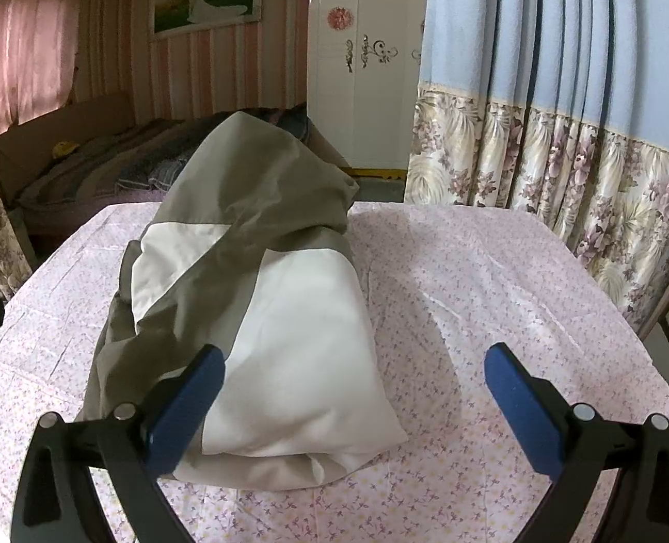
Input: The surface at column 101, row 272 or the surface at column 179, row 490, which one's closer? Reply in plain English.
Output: Looks like the surface at column 179, row 490.
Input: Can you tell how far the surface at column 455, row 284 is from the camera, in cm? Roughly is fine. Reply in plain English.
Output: That's 40 cm.
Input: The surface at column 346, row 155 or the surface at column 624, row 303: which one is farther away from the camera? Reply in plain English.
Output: The surface at column 346, row 155 is the farther one.
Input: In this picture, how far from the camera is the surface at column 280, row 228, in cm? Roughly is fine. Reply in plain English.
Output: The camera is 29 cm from the surface at column 280, row 228.
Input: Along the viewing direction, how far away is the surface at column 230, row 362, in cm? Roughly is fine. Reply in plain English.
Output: 20 cm, roughly.
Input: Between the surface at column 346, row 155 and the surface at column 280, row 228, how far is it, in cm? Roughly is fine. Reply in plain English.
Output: roughly 258 cm
